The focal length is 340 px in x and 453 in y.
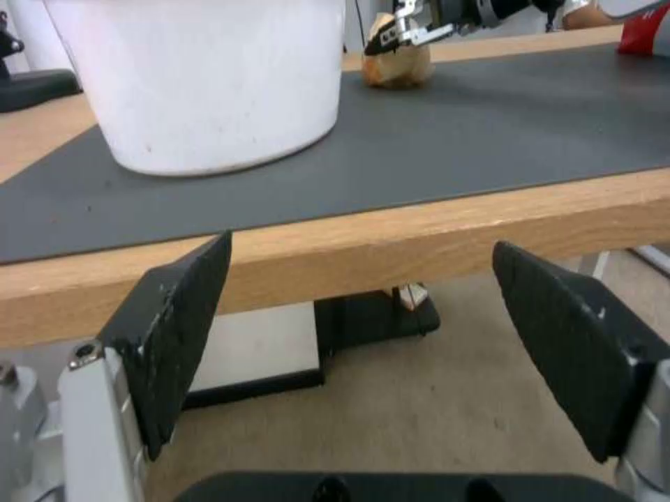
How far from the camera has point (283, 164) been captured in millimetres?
234

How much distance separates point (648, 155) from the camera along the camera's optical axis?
207 mm

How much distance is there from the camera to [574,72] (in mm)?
406

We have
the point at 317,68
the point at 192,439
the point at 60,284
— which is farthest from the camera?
the point at 192,439

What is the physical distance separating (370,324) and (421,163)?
102.7 centimetres

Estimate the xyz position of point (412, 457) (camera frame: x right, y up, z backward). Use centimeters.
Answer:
(20.4, -40.9, -89.1)

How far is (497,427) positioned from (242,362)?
2.488 feet

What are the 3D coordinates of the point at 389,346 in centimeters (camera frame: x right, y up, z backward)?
(18.6, -24.9, -117.6)

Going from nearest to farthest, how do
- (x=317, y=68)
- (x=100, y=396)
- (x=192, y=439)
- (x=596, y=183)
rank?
(x=100, y=396) < (x=596, y=183) < (x=317, y=68) < (x=192, y=439)

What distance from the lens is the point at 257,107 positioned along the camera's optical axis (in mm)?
212

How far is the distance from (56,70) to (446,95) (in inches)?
25.48

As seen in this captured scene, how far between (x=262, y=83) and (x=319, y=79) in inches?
1.90

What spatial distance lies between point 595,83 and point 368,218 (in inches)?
13.23

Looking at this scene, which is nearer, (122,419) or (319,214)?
(122,419)

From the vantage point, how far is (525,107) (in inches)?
11.84

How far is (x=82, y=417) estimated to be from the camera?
63 mm

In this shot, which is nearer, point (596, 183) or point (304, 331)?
point (596, 183)

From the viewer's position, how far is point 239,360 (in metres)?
1.056

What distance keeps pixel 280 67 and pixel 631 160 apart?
21.9 centimetres

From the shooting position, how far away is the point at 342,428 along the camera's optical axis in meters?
0.964

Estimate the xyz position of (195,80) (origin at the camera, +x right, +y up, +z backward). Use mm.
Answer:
(-81, 73, -193)

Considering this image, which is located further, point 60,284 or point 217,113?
point 217,113

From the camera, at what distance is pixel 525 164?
210 mm
